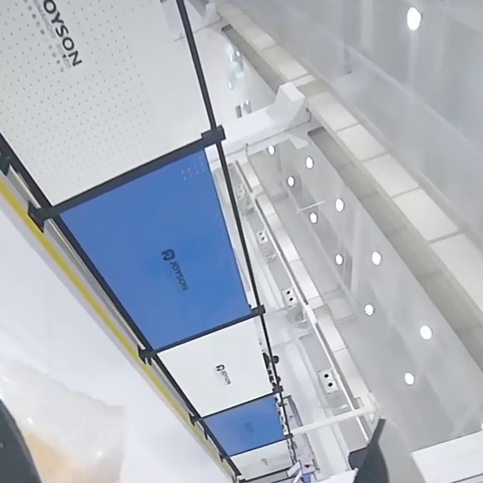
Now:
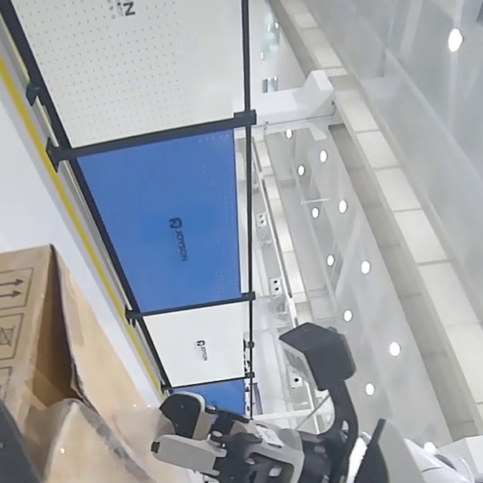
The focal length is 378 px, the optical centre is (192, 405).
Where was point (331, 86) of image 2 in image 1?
[301, 95]
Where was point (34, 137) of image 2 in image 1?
[14, 205]
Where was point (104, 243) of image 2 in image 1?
[103, 290]
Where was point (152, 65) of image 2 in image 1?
[111, 108]
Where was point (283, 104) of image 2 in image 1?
[258, 123]
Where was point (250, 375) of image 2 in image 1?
[278, 390]
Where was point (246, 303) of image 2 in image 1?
[258, 318]
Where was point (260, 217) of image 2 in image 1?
[260, 235]
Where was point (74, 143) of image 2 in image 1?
[53, 200]
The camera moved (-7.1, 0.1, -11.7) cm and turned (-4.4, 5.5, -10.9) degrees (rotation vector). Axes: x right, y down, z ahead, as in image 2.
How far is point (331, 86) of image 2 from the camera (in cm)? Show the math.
Same point in image 1: (301, 95)
Lens distortion: too large to triangulate
Estimated depth ≈ 612.6 cm
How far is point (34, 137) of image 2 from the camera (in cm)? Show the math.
Same point in image 1: (14, 205)
Lens distortion: too large to triangulate
Estimated depth ≈ 185.3 cm
